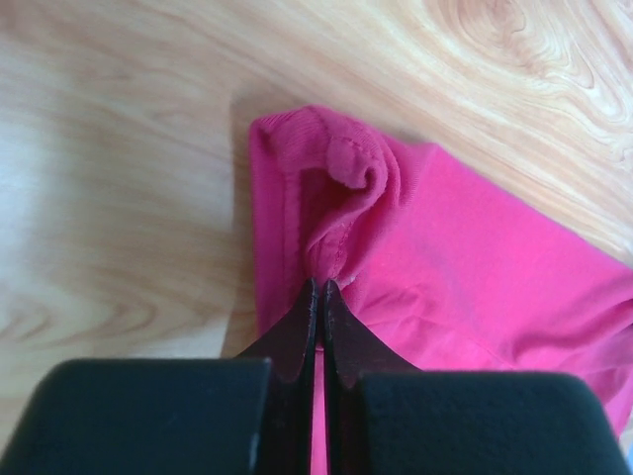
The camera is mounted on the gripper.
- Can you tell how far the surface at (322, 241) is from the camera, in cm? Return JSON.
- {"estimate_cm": 15.0}
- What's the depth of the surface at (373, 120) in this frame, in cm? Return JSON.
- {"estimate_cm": 15.6}
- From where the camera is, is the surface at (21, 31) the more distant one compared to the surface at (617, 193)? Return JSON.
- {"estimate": false}
